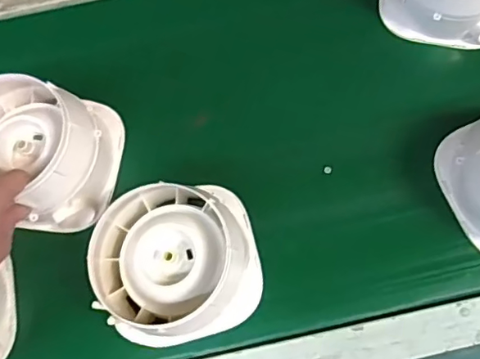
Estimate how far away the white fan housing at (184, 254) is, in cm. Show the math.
Endpoints: (86, 264), (260, 264)
Real size ≈ 15.5 cm
Size in the image = 260 - 86 = 174 px
Focal length ≈ 540 px
Depth = focal length · real size / size in the image = 540 · 15.5 / 174 = 48.1 cm
